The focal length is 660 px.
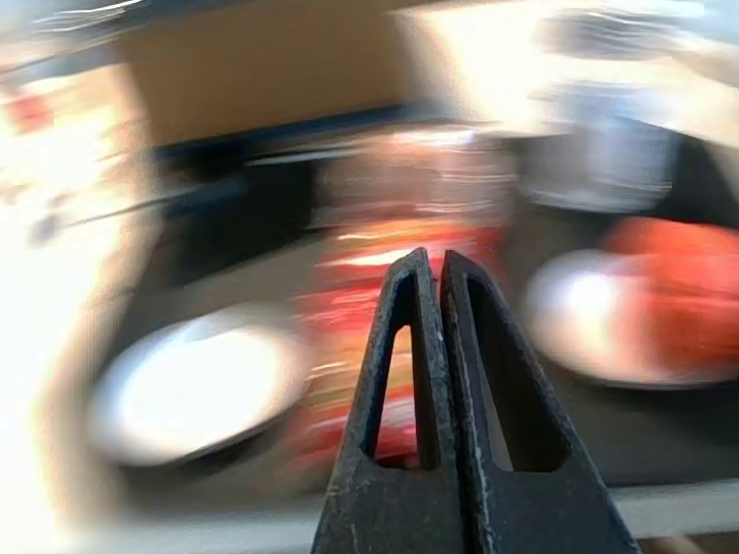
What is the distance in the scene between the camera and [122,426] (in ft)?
1.342

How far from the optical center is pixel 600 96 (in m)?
0.412

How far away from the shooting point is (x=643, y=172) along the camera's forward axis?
0.451 m

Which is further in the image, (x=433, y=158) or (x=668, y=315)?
(x=433, y=158)

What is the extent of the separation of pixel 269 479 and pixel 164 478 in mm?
65

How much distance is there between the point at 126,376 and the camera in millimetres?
438

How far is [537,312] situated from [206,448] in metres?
0.214

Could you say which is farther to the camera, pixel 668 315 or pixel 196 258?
pixel 196 258

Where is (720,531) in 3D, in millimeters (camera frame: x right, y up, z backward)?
(163, -119, -299)

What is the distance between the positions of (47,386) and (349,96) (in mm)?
333

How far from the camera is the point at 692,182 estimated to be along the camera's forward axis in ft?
1.461

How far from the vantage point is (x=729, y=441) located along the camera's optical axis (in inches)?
12.72

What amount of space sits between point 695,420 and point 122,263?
0.426 metres

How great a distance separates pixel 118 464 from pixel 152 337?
0.319 ft

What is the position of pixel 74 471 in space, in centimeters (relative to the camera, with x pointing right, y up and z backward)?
(-17.9, -11.8, -39.5)

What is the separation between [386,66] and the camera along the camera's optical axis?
57.1 centimetres

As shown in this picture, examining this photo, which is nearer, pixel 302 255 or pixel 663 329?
pixel 663 329

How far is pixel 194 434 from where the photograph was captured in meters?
0.392

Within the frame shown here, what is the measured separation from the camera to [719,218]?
41.9 cm

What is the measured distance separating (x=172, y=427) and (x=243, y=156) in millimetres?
283

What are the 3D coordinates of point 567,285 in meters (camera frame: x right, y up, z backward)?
(0.123, -0.005, -0.408)
